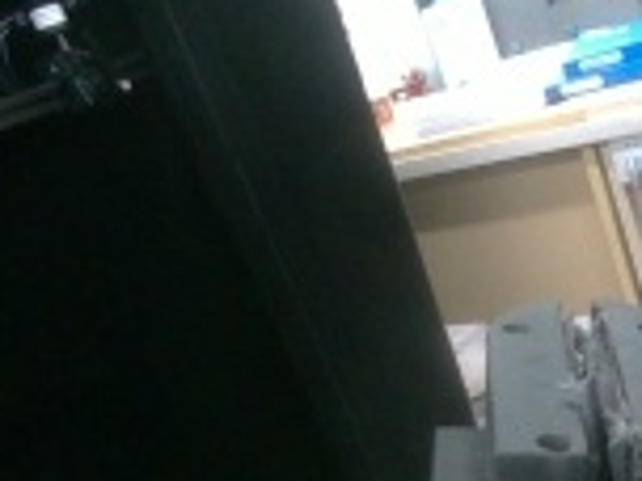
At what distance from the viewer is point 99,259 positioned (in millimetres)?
1457

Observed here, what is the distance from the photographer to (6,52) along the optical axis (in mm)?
1387

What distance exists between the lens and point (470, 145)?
1734mm

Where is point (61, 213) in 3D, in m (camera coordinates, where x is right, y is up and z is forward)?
(-0.363, 0.035, 1.420)

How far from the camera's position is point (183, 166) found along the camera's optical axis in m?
1.562

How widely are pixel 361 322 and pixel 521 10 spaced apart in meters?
3.687

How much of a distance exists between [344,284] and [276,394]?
0.907ft

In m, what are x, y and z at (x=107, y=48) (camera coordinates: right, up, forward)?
(-0.299, 0.276, 1.443)

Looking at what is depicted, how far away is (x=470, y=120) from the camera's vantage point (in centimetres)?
179.5

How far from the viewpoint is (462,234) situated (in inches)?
73.03

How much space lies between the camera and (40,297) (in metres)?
1.396

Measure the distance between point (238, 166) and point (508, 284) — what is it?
2.084 feet

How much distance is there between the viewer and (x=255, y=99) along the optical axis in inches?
58.15

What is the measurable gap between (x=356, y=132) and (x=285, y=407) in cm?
56.2

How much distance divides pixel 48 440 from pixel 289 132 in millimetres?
574

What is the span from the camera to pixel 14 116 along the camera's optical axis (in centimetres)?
136.3

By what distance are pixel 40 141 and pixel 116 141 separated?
0.118 metres

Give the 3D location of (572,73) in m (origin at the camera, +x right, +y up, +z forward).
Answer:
(0.468, 0.311, 1.681)
